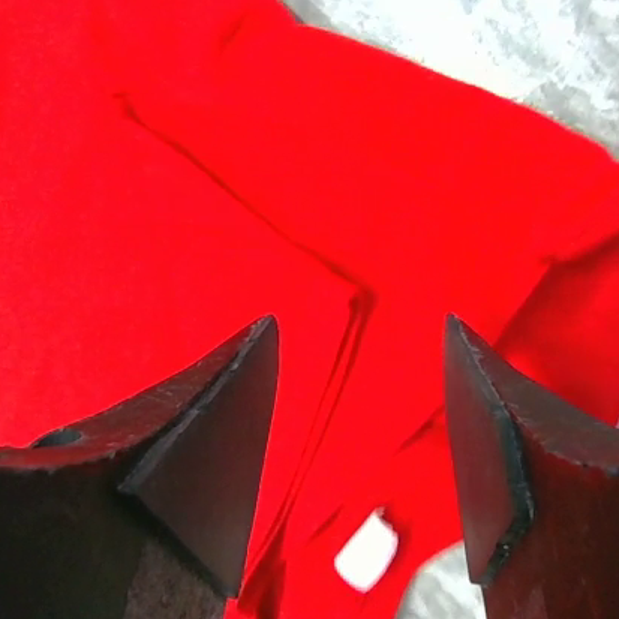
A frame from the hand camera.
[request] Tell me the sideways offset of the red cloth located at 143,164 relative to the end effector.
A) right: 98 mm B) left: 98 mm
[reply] B
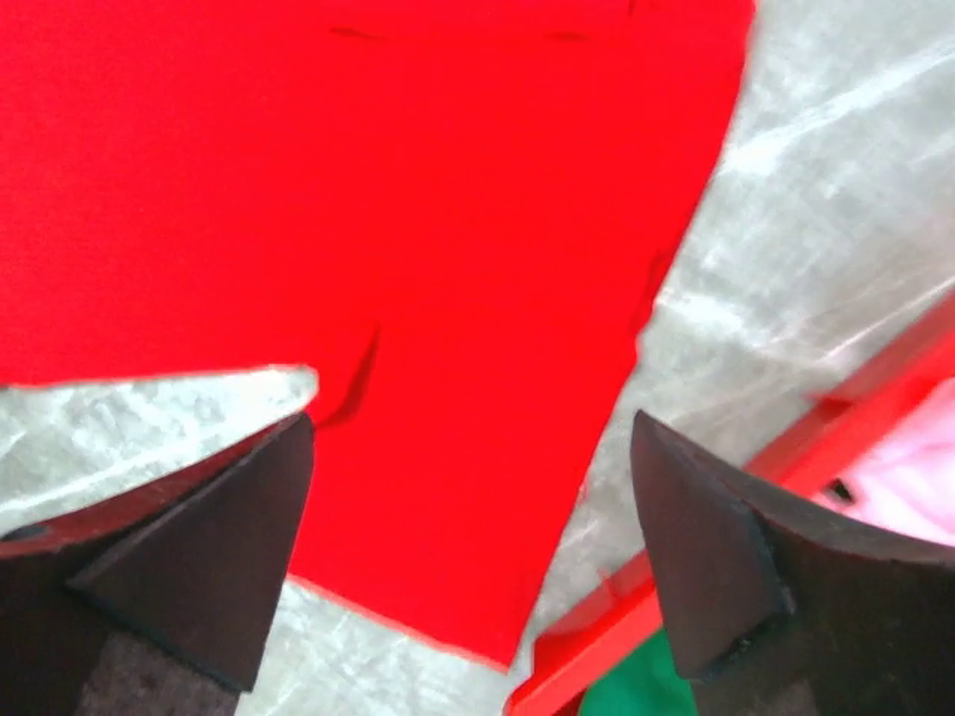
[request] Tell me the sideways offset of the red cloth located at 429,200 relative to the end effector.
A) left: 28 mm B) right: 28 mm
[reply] A
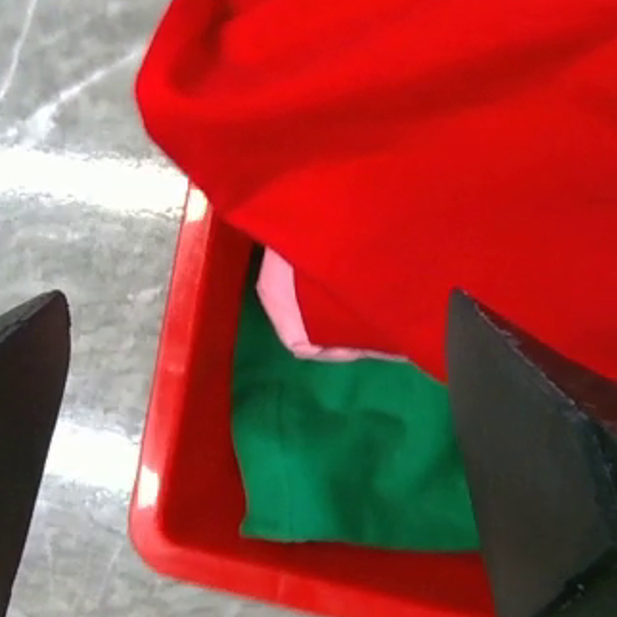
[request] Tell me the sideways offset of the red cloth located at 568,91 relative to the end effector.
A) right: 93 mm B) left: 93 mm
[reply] A
